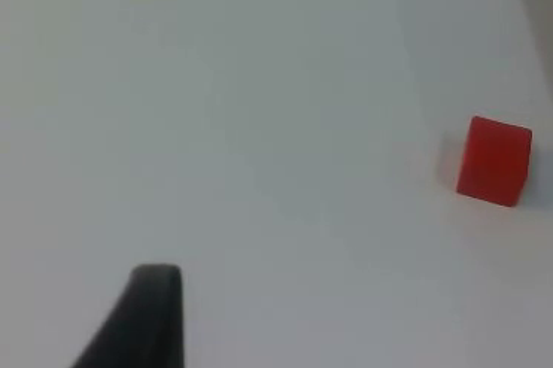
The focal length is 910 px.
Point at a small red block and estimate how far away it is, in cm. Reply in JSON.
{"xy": [494, 169], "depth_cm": 43.3}
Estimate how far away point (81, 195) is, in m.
0.463
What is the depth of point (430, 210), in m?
0.453
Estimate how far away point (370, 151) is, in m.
0.477
